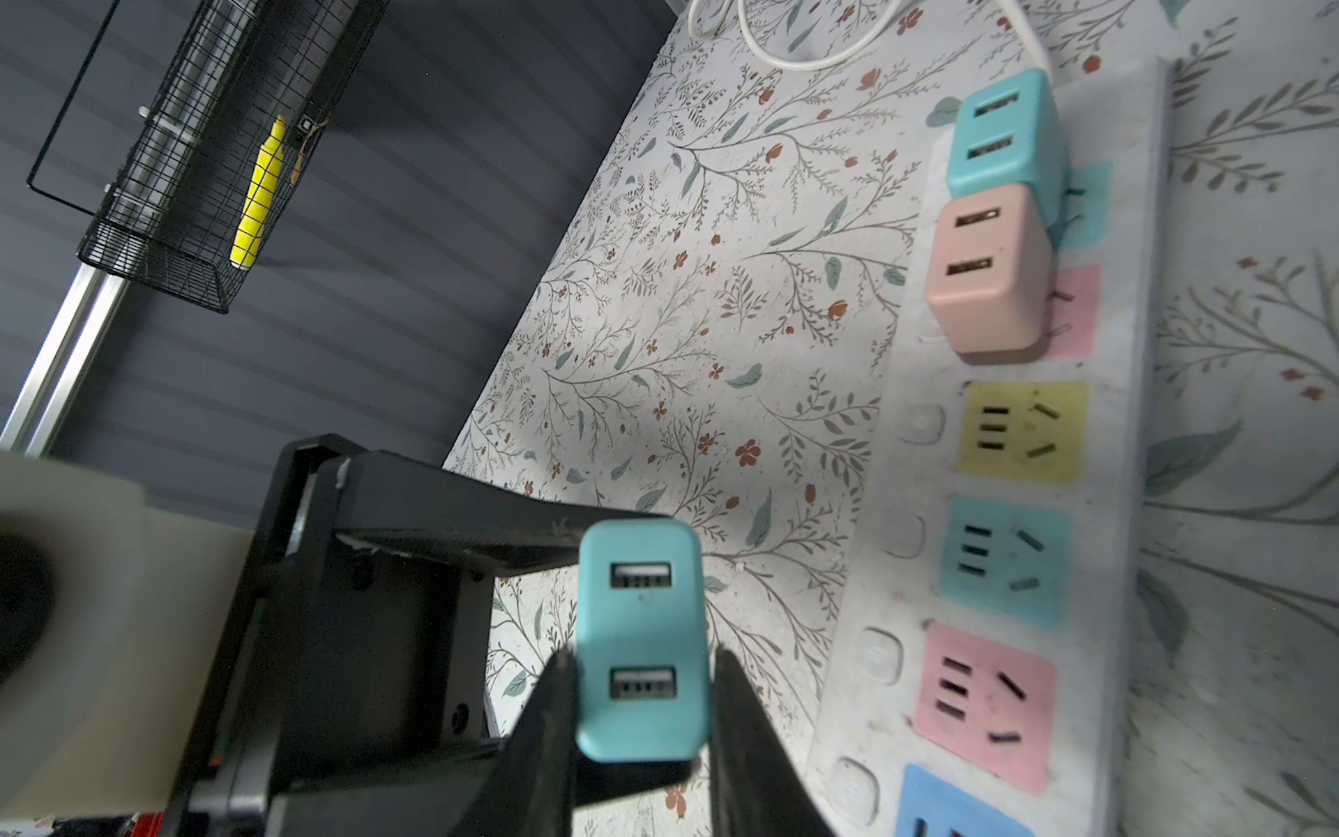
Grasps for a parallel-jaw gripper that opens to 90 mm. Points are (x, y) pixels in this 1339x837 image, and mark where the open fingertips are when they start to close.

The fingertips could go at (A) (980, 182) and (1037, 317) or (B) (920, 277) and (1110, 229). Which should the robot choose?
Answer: B

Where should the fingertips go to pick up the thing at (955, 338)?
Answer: [[911, 262], [1132, 220]]

